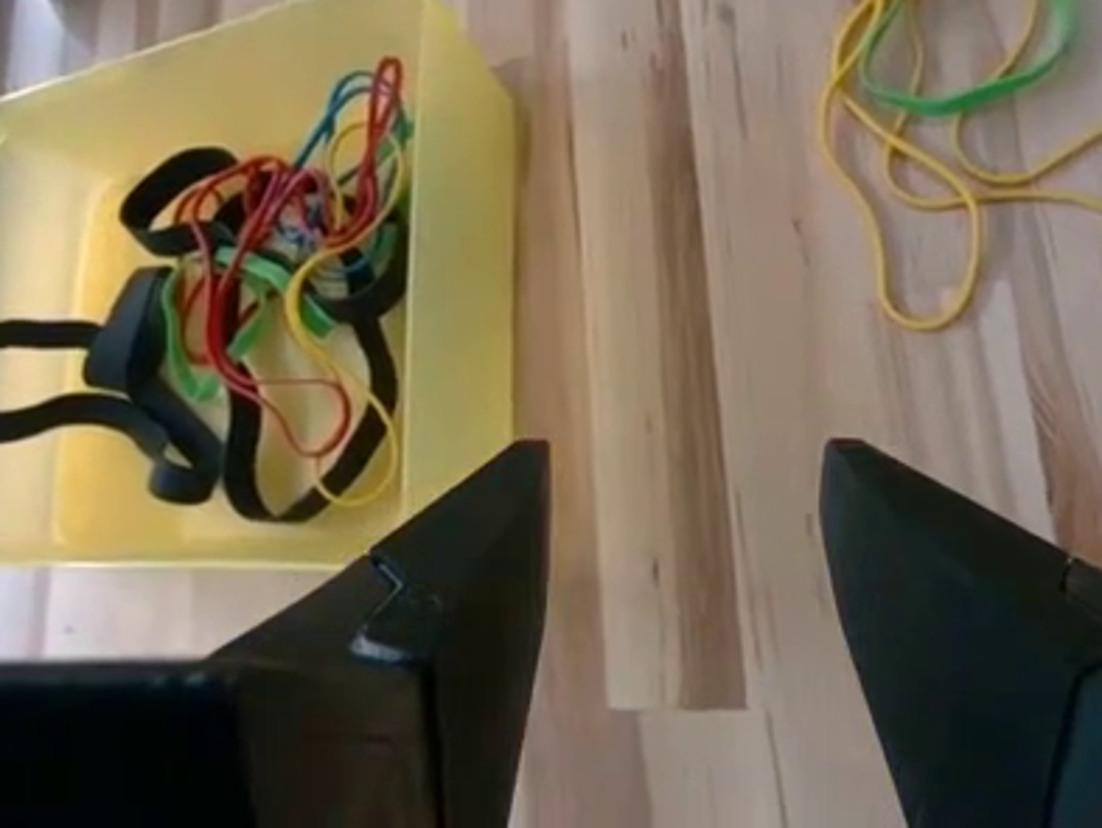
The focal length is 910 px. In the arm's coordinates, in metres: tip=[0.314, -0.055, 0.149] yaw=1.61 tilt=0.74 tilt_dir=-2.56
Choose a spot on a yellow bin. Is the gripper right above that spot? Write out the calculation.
Yellow bin: pixel (43, 152)
Going straight down, the gripper lands at: (908, 540)
Gap right in the image ≈ -0.351 m
Gap up in the image ≈ 0.174 m
Image right, in the arm's axes = (cos(yaw), sin(yaw)) = (cos(1.61), sin(1.61)) = (-0.039, 0.999)
Image up, in the arm's axes = (-sin(yaw), cos(yaw)) = (-0.999, -0.039)
Move = gap right · image right + gap up · image up = -0.351 · (-0.039, 0.999) + 0.174 · (-0.999, -0.039) = (-0.160, -0.357) m
Goal = tip + move = (0.314, -0.055) + (-0.160, -0.357) = (0.154, -0.412) m
Length of the move = √((-0.160)² + (-0.357)²) = 0.391 m
Lined up (within 0.02 m)? 0.391 ≥ 0.02, so no
